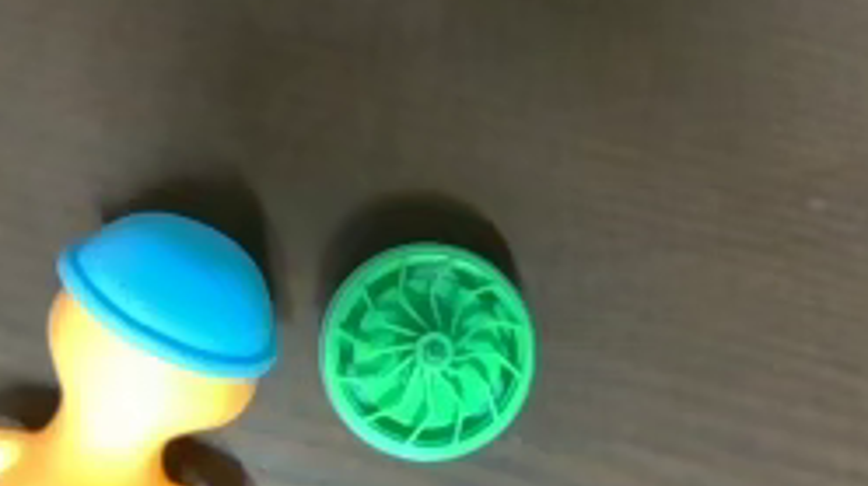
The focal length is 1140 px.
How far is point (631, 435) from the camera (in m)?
0.298
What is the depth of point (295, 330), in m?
0.294
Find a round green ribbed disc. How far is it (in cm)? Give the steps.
Position in the image: (432, 330)
Edge pixels: (428, 246), (428, 459)
Size in pixels = 459 - 246 = 213 px
Actual size: about 5.1 cm
Depth = focal length * actual size / size in pixels = 1140 * 5.1 / 213 = 27.3 cm
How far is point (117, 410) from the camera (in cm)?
25.6
